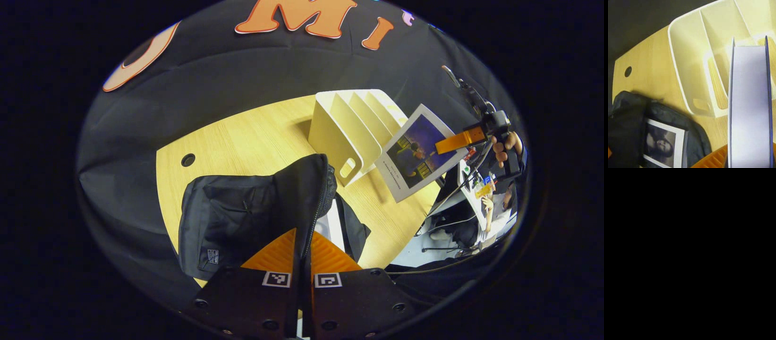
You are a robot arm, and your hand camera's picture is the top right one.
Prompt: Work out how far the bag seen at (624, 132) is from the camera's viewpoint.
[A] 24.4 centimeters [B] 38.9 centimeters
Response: [B] 38.9 centimeters

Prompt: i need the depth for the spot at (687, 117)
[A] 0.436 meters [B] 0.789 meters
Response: [A] 0.436 meters

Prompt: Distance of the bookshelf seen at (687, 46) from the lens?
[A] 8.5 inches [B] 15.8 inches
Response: [B] 15.8 inches

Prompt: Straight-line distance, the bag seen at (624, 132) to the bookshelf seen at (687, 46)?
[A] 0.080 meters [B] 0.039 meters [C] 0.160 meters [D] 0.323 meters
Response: [D] 0.323 meters

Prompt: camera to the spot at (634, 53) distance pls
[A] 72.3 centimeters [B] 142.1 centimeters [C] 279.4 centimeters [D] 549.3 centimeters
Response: [A] 72.3 centimeters

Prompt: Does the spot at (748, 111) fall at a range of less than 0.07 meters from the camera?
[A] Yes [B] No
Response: [B] No

